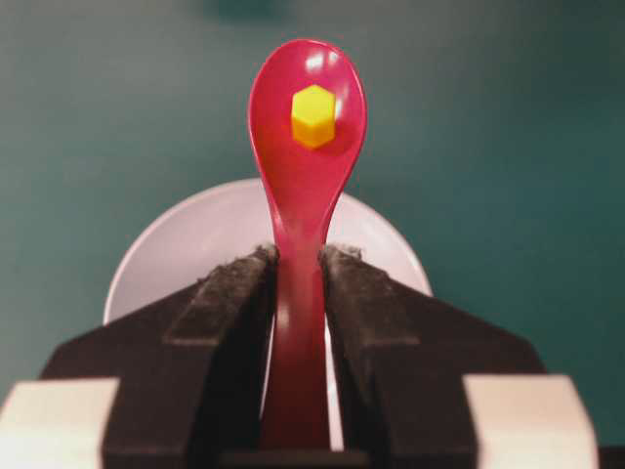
**How far away does point (38, 266) sit from the point where this was shot (meters)? Digits only.**
0.380

**What distance is point (46, 147) from the camera at (meters)? Digits only.**
0.433

**Is point (158, 232) further back in the scene than point (554, 30)? Write 1 for yes and 0 for no.**
0

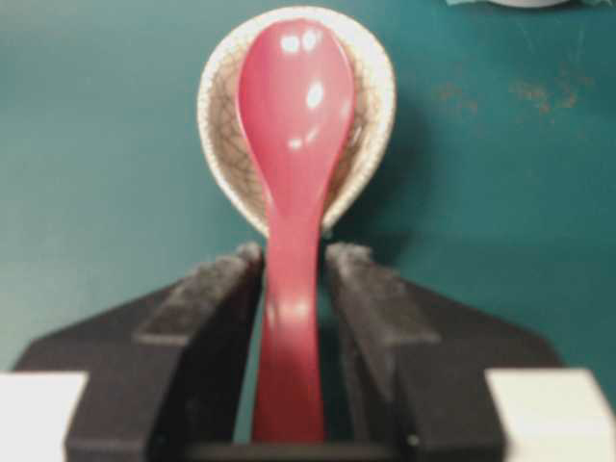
**How far away does the spoon located at (291, 192) sit from the point where this was shot (meters)? Digits only.**
0.194

**What distance is point (468, 191) from the camera at (meters)? Digits only.**
0.217

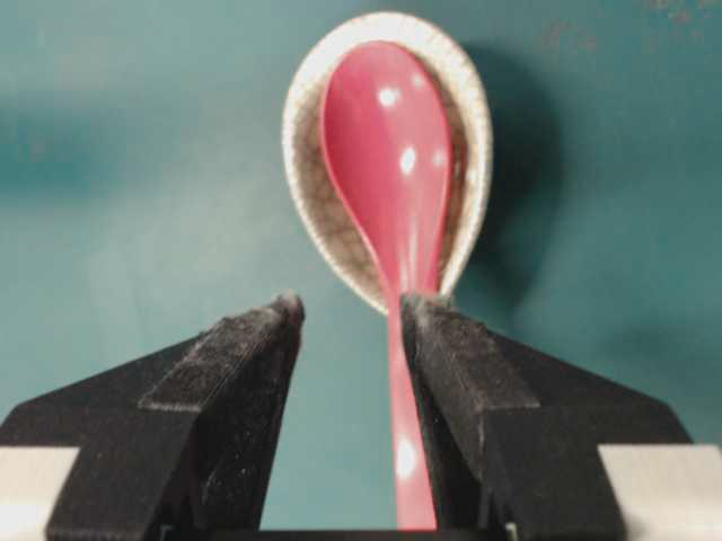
**How far away does the spoon located at (395, 191) sit from the point where this was shot (meters)? Digits only.**
0.224

**What distance is point (67, 194) from the camera at (meters)? Digits only.**
0.285

